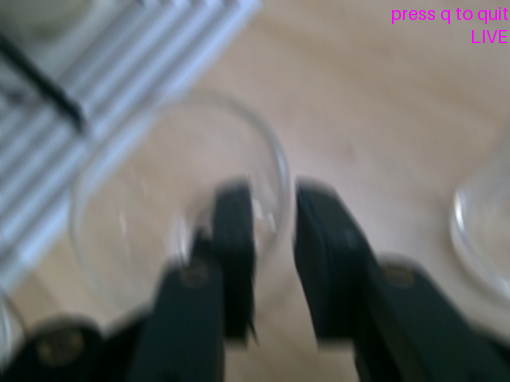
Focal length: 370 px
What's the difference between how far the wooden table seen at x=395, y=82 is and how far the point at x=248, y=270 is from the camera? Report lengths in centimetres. 13.1
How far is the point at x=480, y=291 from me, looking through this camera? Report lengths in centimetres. 16.4
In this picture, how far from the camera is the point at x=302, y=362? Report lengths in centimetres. 16.7
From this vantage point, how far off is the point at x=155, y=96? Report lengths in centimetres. 23.8
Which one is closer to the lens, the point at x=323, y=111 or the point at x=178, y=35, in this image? point at x=323, y=111
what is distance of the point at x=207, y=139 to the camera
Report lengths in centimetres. 21.4
